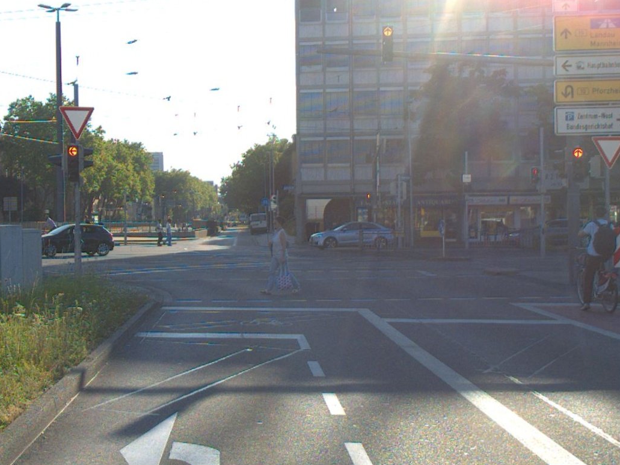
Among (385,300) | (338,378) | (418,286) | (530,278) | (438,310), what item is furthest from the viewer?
(530,278)

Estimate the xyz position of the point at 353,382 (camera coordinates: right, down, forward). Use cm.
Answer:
(42, 139, 955)

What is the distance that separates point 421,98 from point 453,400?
53.0 m

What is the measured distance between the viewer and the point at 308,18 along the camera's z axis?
216 feet

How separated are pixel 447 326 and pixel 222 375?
5673 mm

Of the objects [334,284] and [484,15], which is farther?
[484,15]

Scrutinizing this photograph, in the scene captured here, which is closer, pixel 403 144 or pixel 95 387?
pixel 95 387

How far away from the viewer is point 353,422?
7628 millimetres

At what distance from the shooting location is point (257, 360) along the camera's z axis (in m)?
10.9

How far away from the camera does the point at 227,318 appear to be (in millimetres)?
15488

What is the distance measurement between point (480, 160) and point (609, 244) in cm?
4906

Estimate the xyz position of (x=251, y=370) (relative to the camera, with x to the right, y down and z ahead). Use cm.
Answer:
(-61, 137, 1013)

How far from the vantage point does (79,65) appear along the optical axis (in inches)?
1083

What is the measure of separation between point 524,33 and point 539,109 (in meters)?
8.45

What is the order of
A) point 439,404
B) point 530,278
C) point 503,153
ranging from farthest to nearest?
point 503,153 → point 530,278 → point 439,404

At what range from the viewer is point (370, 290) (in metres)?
21.7

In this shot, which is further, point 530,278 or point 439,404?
point 530,278

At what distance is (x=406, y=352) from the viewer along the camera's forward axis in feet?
38.7

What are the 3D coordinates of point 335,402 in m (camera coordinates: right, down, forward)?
(0.21, 1.40, 8.45)

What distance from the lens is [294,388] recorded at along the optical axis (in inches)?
359

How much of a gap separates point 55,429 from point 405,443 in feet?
8.39

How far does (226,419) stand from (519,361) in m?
4.74

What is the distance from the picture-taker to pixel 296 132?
6612 cm
